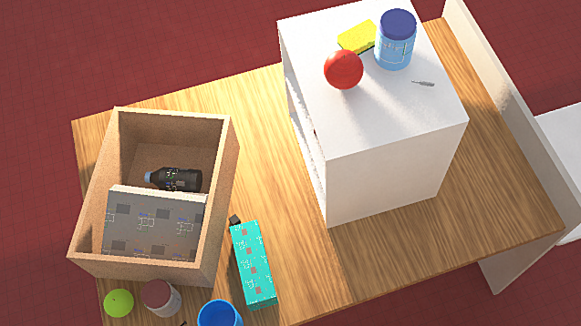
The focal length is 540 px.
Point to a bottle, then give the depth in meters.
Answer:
[176,179], 1.441 meters

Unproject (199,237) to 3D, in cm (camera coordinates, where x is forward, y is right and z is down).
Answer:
(130.4, -21.4, 17.6)

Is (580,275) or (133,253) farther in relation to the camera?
(580,275)

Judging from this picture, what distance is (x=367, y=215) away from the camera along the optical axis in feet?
4.644

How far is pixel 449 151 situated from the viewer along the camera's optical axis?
1.200 metres

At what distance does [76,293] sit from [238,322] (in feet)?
3.703

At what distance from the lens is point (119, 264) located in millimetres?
1258

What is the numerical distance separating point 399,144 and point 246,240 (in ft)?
1.546

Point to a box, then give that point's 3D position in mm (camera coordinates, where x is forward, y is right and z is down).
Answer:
(254, 266), at (1314, -87, 248)

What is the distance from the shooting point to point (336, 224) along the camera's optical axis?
140.9cm

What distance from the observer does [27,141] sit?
8.045 feet

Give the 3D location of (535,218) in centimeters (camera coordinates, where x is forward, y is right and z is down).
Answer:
(139.1, 64.7, 14.6)

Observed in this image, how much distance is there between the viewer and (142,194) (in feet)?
4.180

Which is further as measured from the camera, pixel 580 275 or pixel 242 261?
pixel 580 275

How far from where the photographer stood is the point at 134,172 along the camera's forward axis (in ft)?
5.007

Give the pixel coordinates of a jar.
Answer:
[395, 39]

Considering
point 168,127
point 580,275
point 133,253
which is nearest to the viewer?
point 133,253

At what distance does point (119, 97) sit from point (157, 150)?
108.6cm

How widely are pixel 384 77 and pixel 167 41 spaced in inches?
68.94

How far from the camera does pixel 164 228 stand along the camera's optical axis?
1292mm
